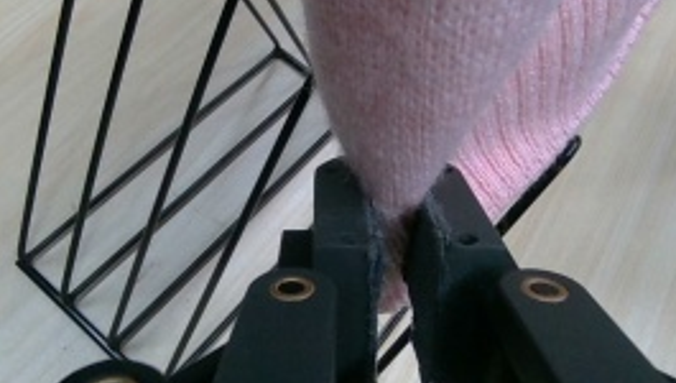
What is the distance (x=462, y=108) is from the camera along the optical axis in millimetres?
79

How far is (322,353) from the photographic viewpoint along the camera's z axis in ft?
0.203

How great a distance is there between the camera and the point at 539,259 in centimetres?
31.8

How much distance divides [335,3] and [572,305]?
0.049 metres

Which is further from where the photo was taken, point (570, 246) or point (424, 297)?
point (570, 246)

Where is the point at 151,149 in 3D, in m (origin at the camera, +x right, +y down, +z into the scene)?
(-0.105, -0.024, 0.310)

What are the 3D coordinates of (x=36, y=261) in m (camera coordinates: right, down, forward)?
(-0.150, 0.035, 0.276)

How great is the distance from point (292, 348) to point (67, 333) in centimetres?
24.0

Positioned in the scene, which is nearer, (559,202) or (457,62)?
(457,62)

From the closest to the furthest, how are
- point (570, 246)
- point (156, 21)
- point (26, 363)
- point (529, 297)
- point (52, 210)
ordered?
point (529, 297) → point (26, 363) → point (52, 210) → point (570, 246) → point (156, 21)

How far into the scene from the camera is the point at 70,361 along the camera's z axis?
258 mm

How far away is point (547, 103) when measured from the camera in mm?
100

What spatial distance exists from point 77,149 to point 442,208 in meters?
0.272

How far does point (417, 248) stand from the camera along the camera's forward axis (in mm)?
92

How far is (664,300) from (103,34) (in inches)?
14.66

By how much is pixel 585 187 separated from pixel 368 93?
1.006 ft

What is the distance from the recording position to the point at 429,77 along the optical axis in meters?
0.074

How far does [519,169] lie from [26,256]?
0.816ft

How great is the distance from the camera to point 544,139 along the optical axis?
116 millimetres

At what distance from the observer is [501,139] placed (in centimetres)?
10.9

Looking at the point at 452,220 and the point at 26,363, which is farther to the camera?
the point at 26,363

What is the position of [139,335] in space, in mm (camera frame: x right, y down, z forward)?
(-95, 69, 268)

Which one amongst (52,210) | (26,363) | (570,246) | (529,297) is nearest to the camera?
(529,297)
